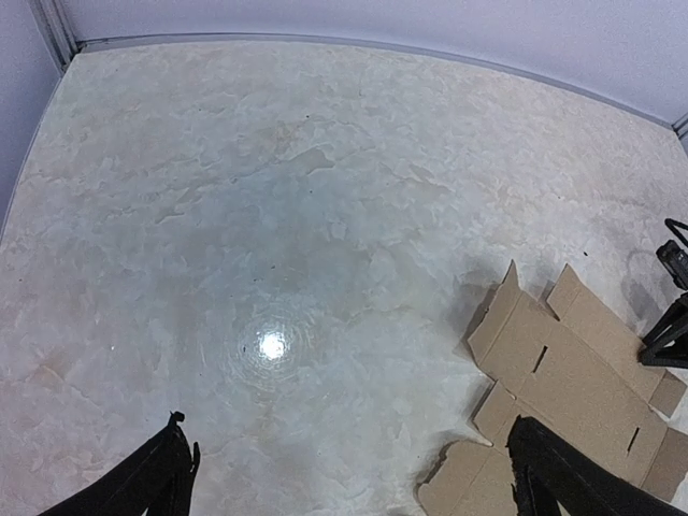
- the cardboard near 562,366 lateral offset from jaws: right 22.0 cm
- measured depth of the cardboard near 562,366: 33.1 cm
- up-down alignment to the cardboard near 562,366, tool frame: down 15.6 cm
